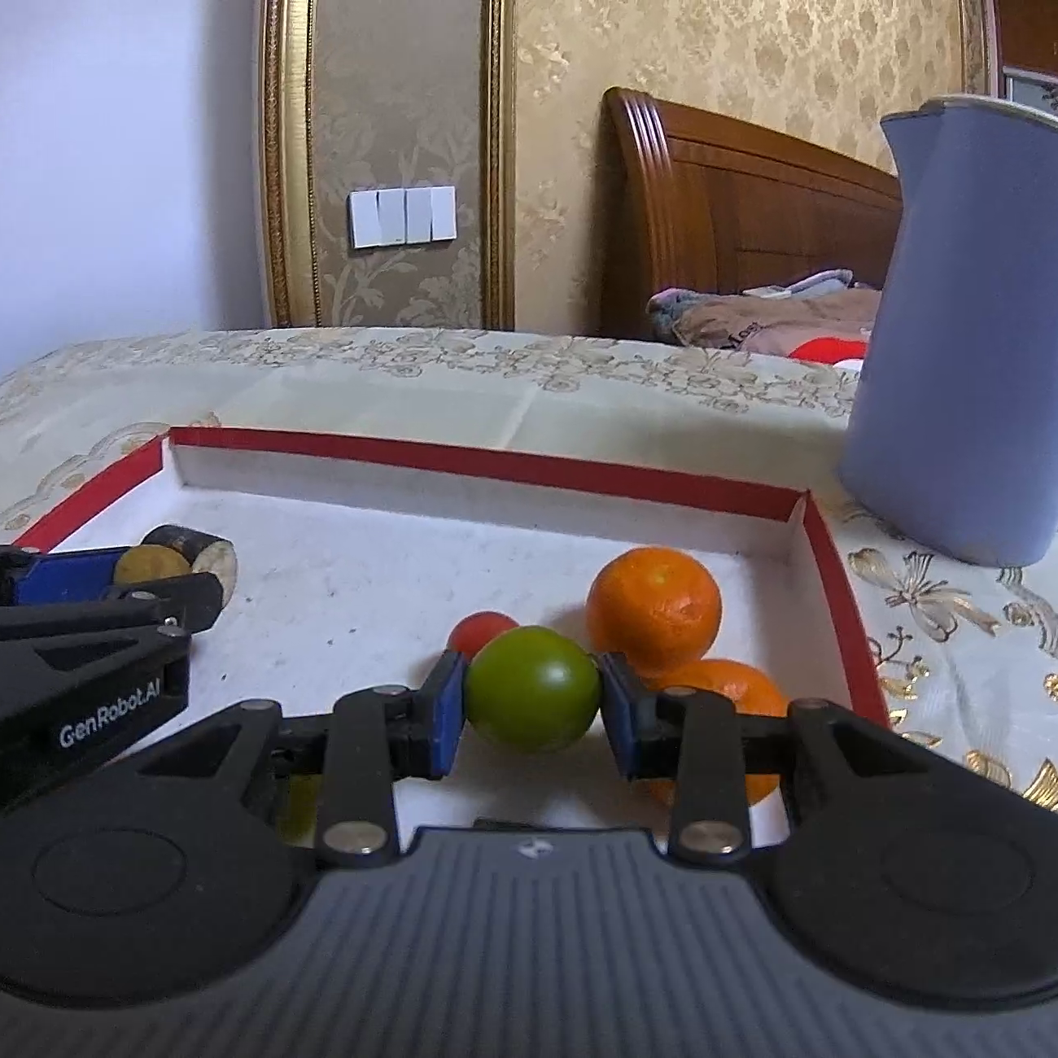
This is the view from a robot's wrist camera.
Exchanging the blue kettle with the green fruit seen at (x=530, y=684), does the green fruit seen at (x=530, y=684) travel toward the image's left or right side?
Answer:
right
Would pushing the green fruit seen at (x=530, y=684) to the right, as seen from the camera, move it toward the blue kettle?
Answer:
yes
Does a band rising from the image's bottom edge touch the green fruit seen at (x=530, y=684) before it touches the blue kettle?
Answer:
yes
